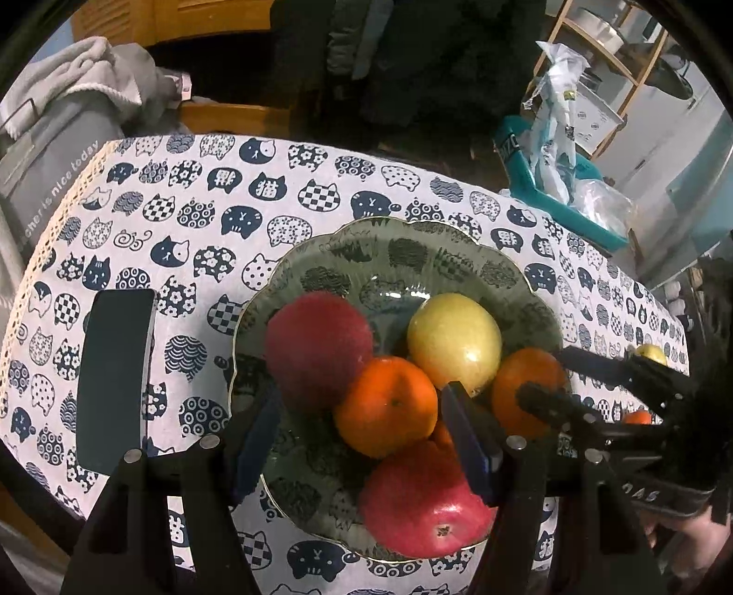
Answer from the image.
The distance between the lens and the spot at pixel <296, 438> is 180 millimetres.
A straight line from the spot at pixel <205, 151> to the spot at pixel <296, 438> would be 298 millimetres long.
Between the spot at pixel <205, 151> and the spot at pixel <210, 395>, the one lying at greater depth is the spot at pixel <205, 151>.
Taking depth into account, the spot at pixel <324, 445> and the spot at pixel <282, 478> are 39 millimetres apart.
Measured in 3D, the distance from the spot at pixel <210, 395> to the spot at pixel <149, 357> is 63 millimetres.
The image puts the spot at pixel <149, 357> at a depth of 176 millimetres.
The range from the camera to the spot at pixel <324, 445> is 182 millimetres.
